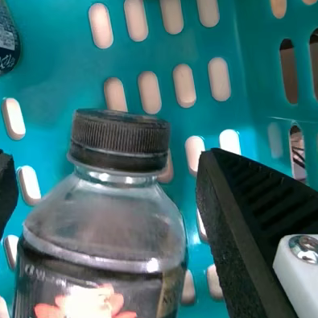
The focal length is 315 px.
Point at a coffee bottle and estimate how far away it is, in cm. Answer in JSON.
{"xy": [101, 248], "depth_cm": 10.5}
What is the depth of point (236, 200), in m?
0.09
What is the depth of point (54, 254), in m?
0.10
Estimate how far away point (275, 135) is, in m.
0.14
